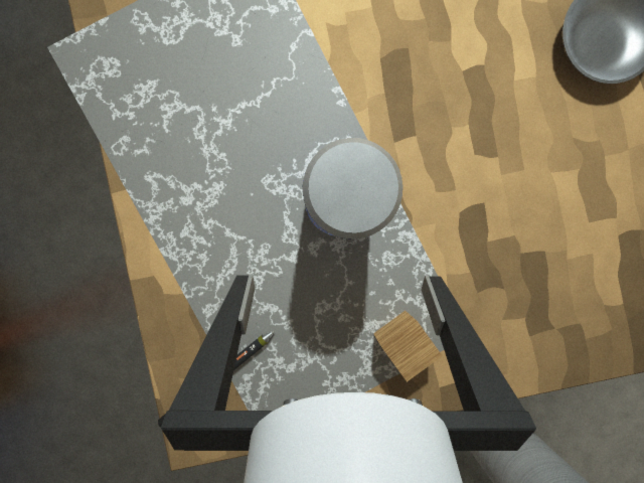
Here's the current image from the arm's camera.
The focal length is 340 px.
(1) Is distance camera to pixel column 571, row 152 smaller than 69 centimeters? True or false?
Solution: True
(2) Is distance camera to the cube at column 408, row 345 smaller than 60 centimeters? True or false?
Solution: True
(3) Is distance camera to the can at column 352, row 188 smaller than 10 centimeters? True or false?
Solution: False
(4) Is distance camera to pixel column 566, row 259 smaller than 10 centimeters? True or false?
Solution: False
